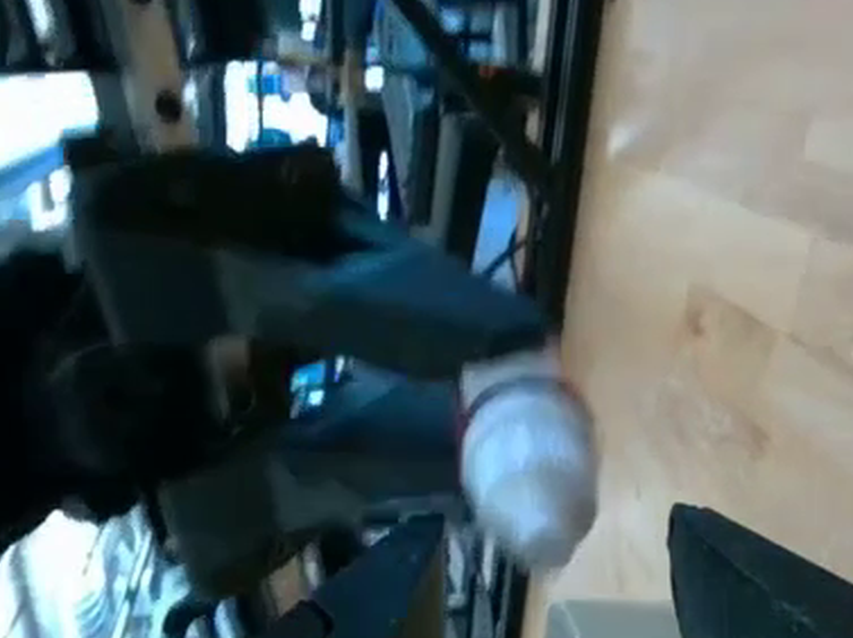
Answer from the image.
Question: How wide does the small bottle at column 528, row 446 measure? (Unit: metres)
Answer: Side to side, the width of the small bottle at column 528, row 446 is about 0.018 m.

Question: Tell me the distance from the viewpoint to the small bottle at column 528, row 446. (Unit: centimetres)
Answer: The camera sees the small bottle at column 528, row 446 at a depth of 9.5 cm.

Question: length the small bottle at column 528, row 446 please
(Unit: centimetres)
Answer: The estimated length of the small bottle at column 528, row 446 is 3.1 cm.

